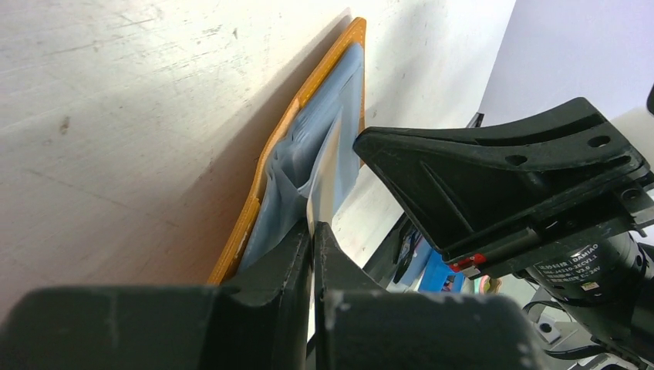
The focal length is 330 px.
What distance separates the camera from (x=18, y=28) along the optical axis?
6.2 cm

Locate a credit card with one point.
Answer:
(323,190)

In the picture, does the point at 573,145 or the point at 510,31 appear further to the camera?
the point at 510,31

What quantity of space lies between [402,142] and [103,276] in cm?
14.2

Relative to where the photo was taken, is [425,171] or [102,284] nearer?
[102,284]

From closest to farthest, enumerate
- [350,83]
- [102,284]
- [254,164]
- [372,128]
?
[102,284] < [254,164] < [350,83] < [372,128]

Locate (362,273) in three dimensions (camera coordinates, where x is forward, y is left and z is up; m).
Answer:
(0.087, -0.010, -0.022)

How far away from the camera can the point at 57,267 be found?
8.6cm

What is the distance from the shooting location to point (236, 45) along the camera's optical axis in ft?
0.349

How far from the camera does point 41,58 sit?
0.067 meters

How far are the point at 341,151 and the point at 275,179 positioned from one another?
65 mm

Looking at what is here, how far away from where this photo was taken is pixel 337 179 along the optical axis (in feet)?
0.648

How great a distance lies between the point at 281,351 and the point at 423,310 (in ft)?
0.142

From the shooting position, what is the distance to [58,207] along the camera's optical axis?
0.264ft

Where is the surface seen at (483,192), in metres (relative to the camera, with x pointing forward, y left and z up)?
(0.173, -0.082, -0.002)

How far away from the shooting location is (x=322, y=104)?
0.487 ft

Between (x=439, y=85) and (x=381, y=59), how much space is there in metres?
0.160

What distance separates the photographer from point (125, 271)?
10.5 centimetres

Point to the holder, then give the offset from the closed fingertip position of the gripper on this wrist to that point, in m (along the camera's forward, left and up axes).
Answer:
(310, 91), offset (-0.005, 0.001, 0.059)
